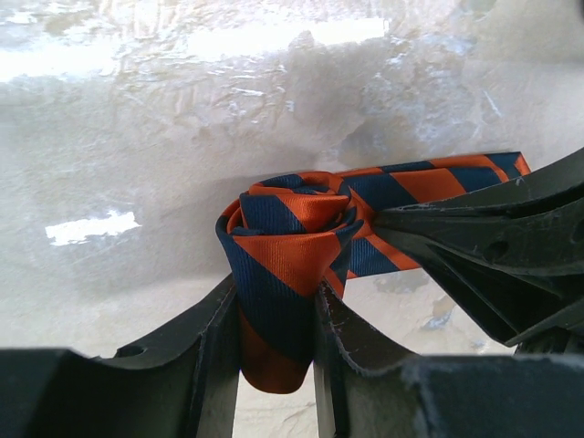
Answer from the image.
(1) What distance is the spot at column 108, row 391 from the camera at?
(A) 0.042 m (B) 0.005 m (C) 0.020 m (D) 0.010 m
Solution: A
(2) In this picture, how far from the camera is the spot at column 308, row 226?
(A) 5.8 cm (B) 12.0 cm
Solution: B
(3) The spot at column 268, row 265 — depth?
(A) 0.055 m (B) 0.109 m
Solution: B
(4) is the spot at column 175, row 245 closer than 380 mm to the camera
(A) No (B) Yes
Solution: B
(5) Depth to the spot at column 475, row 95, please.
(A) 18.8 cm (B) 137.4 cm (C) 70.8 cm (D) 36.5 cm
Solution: A
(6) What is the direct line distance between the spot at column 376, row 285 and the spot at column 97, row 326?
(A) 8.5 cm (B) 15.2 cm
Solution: B
